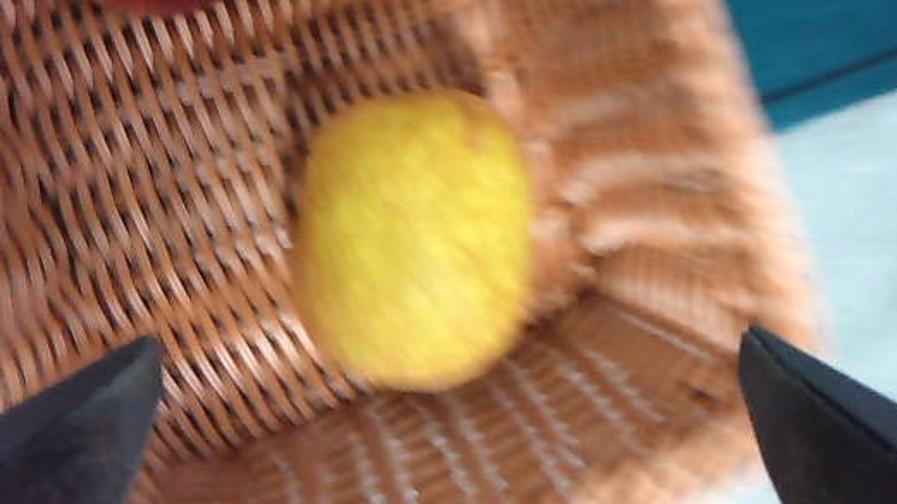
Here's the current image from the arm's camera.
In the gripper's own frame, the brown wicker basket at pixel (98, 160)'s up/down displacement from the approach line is 2 mm up.
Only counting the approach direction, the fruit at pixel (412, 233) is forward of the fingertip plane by 47 mm.
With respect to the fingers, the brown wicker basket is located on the left.
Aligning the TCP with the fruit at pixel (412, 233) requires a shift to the left.
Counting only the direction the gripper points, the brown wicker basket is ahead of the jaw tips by 83 mm.
